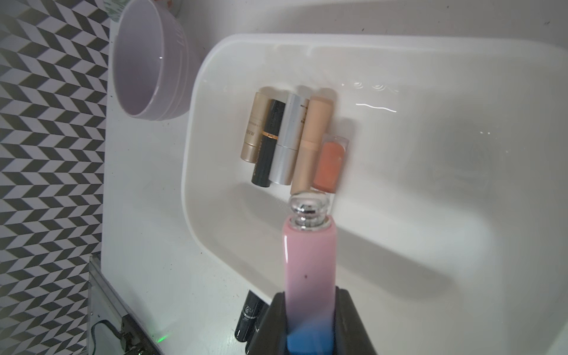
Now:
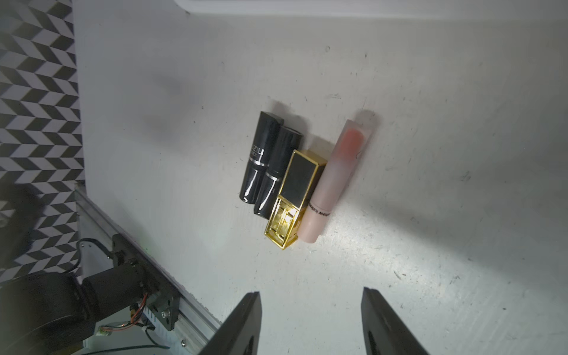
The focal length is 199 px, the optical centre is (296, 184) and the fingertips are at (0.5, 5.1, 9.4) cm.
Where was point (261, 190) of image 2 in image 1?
[250, 337]
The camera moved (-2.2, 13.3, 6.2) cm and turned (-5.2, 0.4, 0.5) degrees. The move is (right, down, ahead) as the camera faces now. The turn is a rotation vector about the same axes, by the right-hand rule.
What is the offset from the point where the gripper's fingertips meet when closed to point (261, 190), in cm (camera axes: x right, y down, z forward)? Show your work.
In image 1: (250, 337)
Lens distortion: small, but non-square pixels can throw off triangulation
Estimated depth ≈ 16.9 cm
Right of the camera = (x − centre x) × depth ÷ focal length = (261 − 296) × 16.9 ÷ 199 = -3.0 cm
Down from the camera = (y − centre y) × depth ÷ focal length = (190 − 184) × 16.9 ÷ 199 = 0.5 cm
From the fingertips = (right, down, depth) − fingertips = (-3.0, 0.5, 16.9) − (0.5, 5.1, 9.4) = (-3.5, -4.6, 7.5) cm
Is that point where the fingertips would close? no
